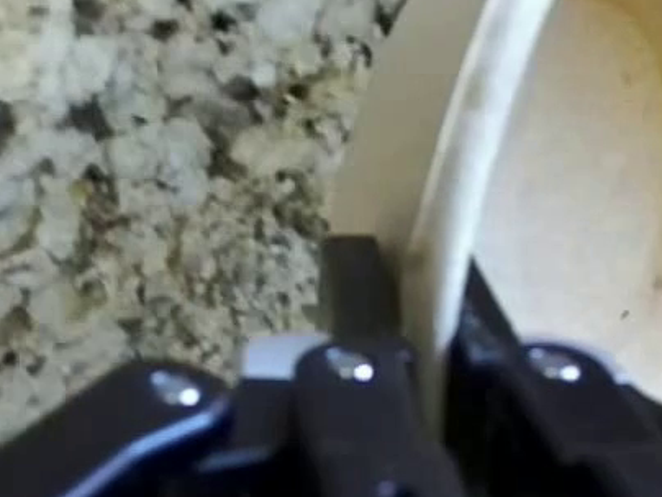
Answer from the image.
* **the point at 253,79 depth estimate:** 29.7 cm
* **depth at the point at 346,351:** 13.0 cm
* **the point at 220,100 z distance from camera:** 29.3 cm
* **depth of the point at 23,202:** 27.2 cm
* **the point at 115,87 depth:** 27.4 cm
* **depth at the point at 439,209:** 14.6 cm
* **camera range to the point at 54,81:** 26.4 cm
* **Euclidean the point at 54,81–the point at 115,87:** 1.6 cm
